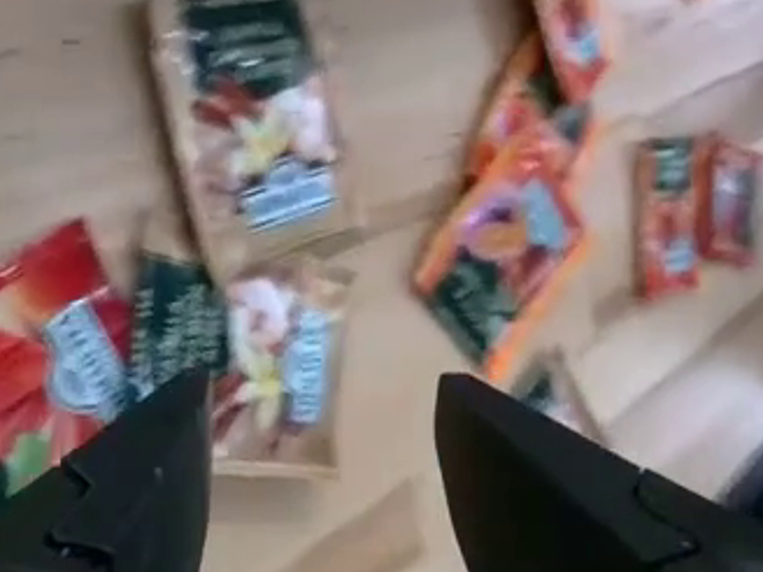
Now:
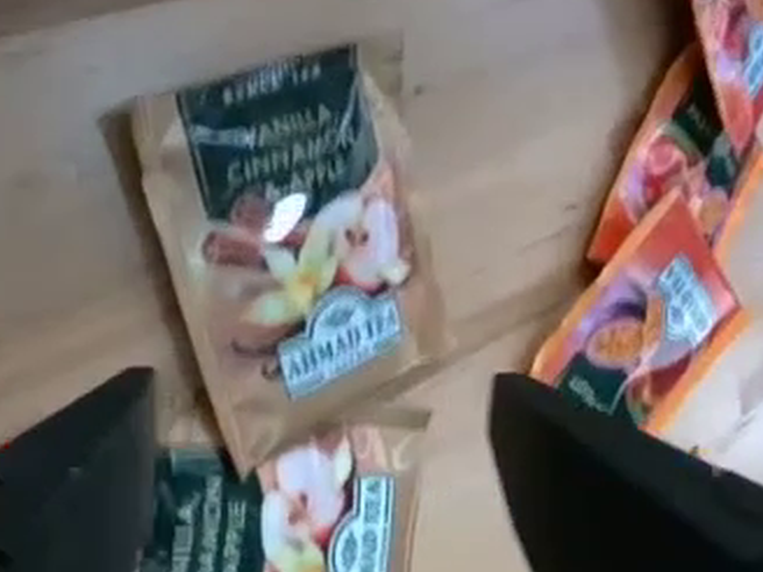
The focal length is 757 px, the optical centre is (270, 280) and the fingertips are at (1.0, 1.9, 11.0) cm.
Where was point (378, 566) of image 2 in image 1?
[317, 381]
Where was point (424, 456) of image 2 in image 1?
[351, 310]
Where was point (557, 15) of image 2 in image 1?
out of view
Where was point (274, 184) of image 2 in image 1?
[241, 72]
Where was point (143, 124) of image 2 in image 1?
[157, 10]
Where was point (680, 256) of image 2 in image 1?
[536, 182]
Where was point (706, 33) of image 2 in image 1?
[545, 21]
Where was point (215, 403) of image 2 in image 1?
[196, 229]
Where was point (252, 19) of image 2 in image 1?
out of view
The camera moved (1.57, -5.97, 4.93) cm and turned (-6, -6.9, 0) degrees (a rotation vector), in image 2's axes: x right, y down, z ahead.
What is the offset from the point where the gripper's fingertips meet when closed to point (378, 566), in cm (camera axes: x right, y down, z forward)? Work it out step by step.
Match in image 1: (317, 381)
Lens distortion: small
With the camera's turn undone = (317, 381) rotated by (6, 6.9, 0) degrees = (409, 302)
Disparity in y = 302 − 566 = -264 px
Pixels from centre = 302 − 280 = 22 px
Depth = (focal length × move down − pixels from centre × move ahead) ÷ disparity = (757 × (-5.97) − 22 × 4.93) ÷ (-264) = (-4519.29 − 108.46) ÷ (-264) = -4627.75 ÷ (-264) = 17.5 cm
Right of the camera = (x − centre x) × depth ÷ focal length = (378 − 270) × 17.5 ÷ 757 = 2.5 cm
Down from the camera = (y − centre y) × depth ÷ focal length = (566 − 280) × 17.5 ÷ 757 = 6.6 cm
Offset = (right, down, depth) − fingertips = (2.5, 6.6, 17.5) − (1.0, 1.9, 11.0) = (1.5, 4.7, 6.5) cm
Between the fingers? no
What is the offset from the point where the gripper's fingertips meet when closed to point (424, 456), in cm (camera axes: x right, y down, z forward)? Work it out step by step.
Match in image 1: (351, 310)
Lens distortion: small
With the camera's turn undone = (351, 310) rotated by (6, 6.9, 0) degrees = (445, 230)
Disparity in y = 230 − 456 = -226 px
Pixels from centre = 230 − 280 = -50 px
Depth = (focal length × move down − pixels from centre × move ahead) ÷ disparity = (757 × (-5.97) − (-50) × 4.93) ÷ (-226) = (-4519.29 − (-246.5)) ÷ (-226) = -4272.79 ÷ (-226) = 18.9 cm
Right of the camera = (x − centre x) × depth ÷ focal length = (424 − 270) × 18.9 ÷ 757 = 3.8 cm
Down from the camera = (y − centre y) × depth ÷ focal length = (456 − 280) × 18.9 ÷ 757 = 4.4 cm
Offset = (right, down, depth) − fingertips = (3.8, 4.4, 18.9) − (1.0, 1.9, 11.0) = (2.8, 2.5, 7.9) cm
Between the fingers? no
